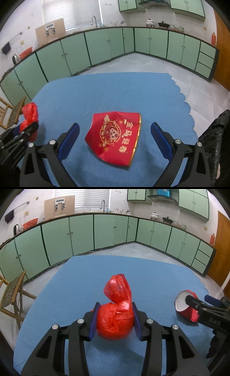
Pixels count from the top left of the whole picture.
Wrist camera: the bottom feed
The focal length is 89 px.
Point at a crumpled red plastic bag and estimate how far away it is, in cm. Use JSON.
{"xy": [115, 315], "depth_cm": 9.4}
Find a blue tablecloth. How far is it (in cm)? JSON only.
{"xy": [80, 281], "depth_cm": 22.4}
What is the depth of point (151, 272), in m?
0.272
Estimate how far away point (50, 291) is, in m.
0.191
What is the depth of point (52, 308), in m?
0.154
